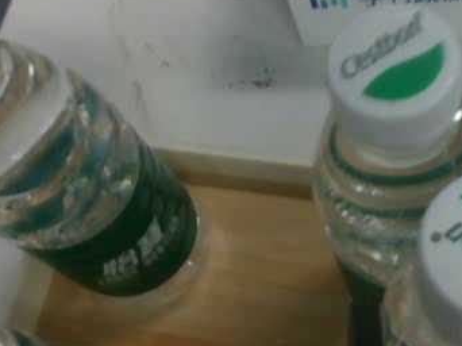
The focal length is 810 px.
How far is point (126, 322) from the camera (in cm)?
36.9
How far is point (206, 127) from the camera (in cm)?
40.4
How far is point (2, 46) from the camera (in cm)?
23.8
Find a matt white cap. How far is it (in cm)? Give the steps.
Position in the image: (393, 65)
Opposite edges: (395, 7), (395, 150)
Size in the image = 150 - 7 = 143 px
Physical size ≈ 3.3 cm
Distance = focal length · physical size / size in the image = 810 · 3.3 / 143 = 18.7 cm
